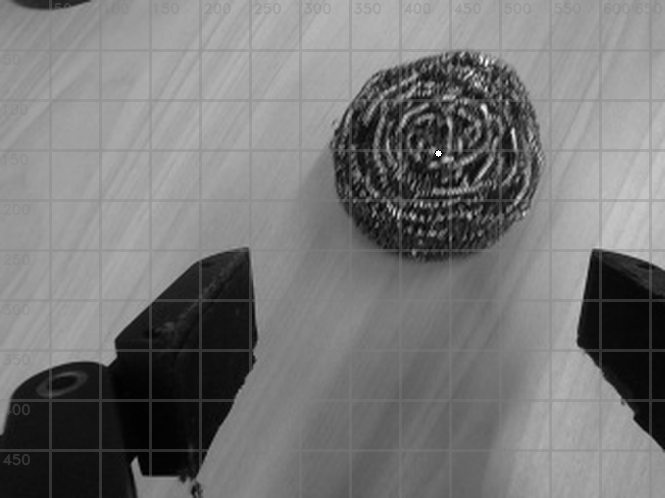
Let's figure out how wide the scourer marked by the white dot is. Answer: 5.6 cm.
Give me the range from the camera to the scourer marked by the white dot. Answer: 11.6 cm.
